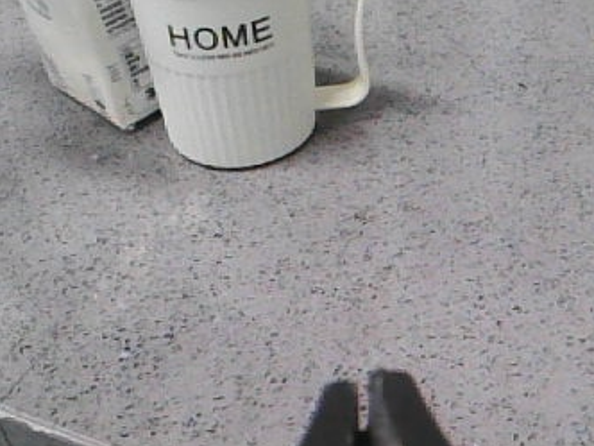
camera-to-spot at pixel (x=333, y=246) distance:
14.9 inches.
farther item, the spot at pixel (x=213, y=314) vs the spot at pixel (x=505, y=77):
The spot at pixel (x=505, y=77).
lens-to-spot at pixel (x=9, y=160) distance:
17.8 inches.
direct distance the spot at pixel (x=213, y=314)–the spot at pixel (x=333, y=246):
2.4 inches.
the spot at pixel (x=437, y=255) depth from viewpoint:
14.5 inches.
